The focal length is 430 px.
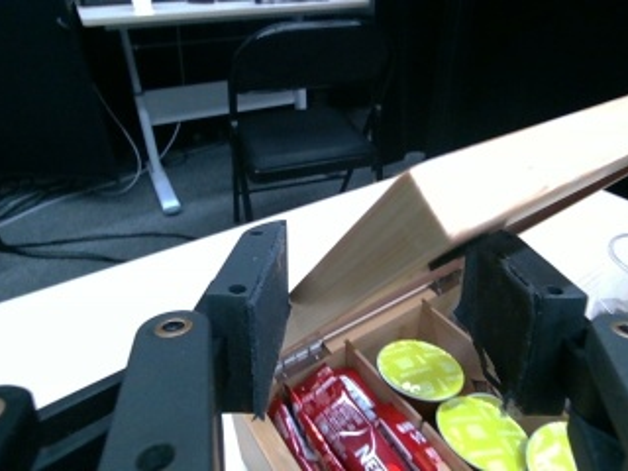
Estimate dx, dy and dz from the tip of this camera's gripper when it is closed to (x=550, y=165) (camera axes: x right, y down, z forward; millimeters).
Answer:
(27, -21, -36)

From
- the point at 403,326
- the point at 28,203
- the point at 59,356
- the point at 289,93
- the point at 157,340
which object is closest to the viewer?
the point at 157,340

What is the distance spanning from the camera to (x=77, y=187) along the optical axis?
2017 millimetres

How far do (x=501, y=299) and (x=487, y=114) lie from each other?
5.617 feet

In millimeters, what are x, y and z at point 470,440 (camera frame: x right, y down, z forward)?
(84, 110, 221)

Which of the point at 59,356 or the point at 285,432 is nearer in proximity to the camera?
the point at 285,432

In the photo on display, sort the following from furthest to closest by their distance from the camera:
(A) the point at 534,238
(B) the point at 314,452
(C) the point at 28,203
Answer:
(C) the point at 28,203 → (A) the point at 534,238 → (B) the point at 314,452

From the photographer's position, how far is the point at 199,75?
202.4 cm

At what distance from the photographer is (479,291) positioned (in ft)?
0.274

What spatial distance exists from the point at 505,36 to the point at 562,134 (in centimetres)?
162.9

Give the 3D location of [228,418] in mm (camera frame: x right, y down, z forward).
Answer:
(-62, 135, 318)

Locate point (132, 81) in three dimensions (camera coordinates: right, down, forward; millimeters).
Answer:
(-747, -638, 1808)

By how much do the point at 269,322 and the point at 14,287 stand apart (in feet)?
5.487

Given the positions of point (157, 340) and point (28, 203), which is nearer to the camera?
point (157, 340)

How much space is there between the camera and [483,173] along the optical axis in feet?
0.236

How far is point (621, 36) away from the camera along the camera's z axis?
1075 mm

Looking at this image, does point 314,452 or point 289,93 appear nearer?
point 314,452

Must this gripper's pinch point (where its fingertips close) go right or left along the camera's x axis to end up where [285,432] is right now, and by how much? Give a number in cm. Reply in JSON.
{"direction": "left", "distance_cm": 3.3}

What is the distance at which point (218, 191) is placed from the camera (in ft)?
6.494

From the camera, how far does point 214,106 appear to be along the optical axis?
6.788 ft

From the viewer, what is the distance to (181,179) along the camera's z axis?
6.826 ft

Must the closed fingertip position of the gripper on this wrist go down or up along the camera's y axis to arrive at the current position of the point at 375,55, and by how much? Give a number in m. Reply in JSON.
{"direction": "up", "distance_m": 0.491}

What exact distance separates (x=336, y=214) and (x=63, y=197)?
5.886ft

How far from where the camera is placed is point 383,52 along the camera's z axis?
1.135 meters

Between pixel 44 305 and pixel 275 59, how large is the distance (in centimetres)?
80.7

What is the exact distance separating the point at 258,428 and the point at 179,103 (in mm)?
1981

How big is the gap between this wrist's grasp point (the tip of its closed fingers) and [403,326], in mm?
206
